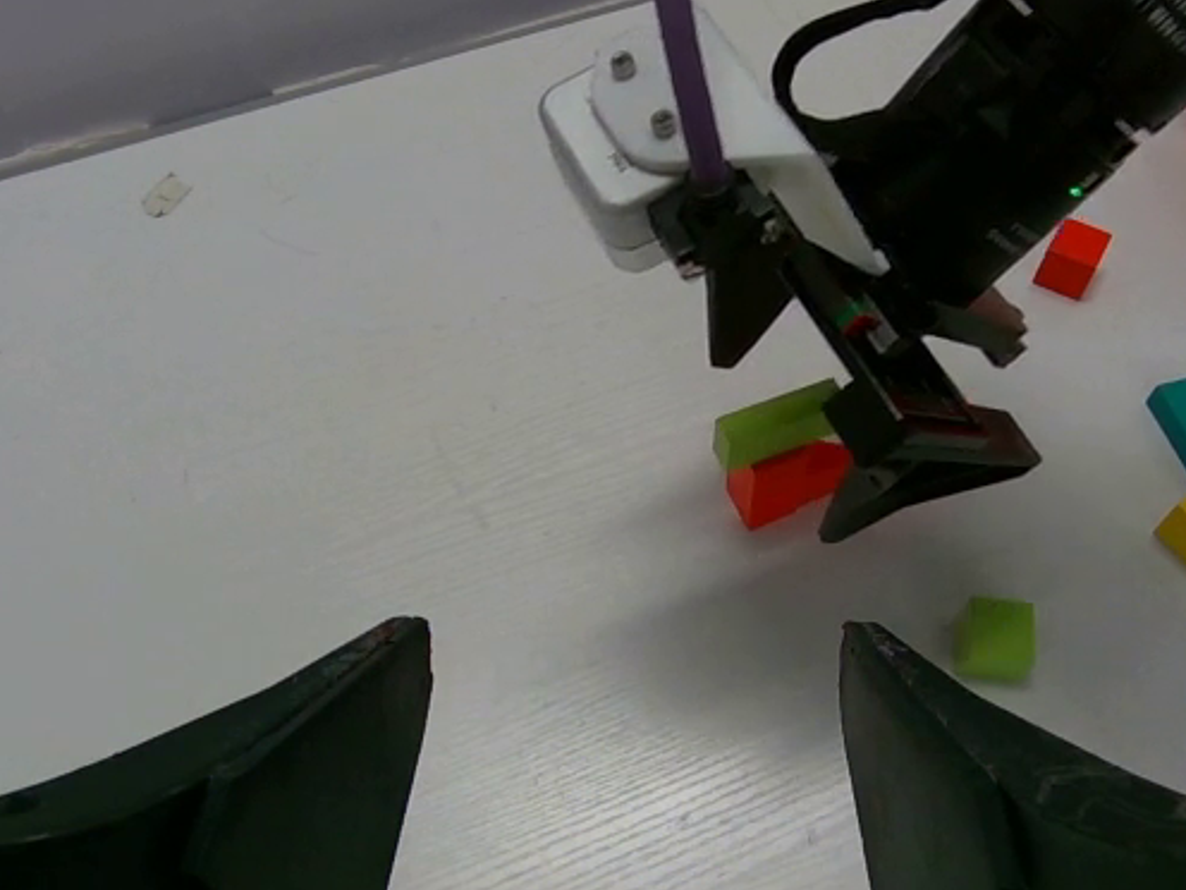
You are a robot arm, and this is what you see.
Q1. To slide the lime-green block located at (780, 424) away from the green block located at (998, 628), which way do I push it, right or left, from the camera's view?
A1. Left.

Q2. Taking the top-left corner as the origin, which would have the maximum y pixel coordinate, the lime-green block located at (780, 424) or the green block located at (998, 628)?
A2. The green block.

Q3. If the image were rotated 180 degrees, which side of the green block located at (998, 628) would the lime-green block located at (780, 424) be on, right or left?
A3. Right.

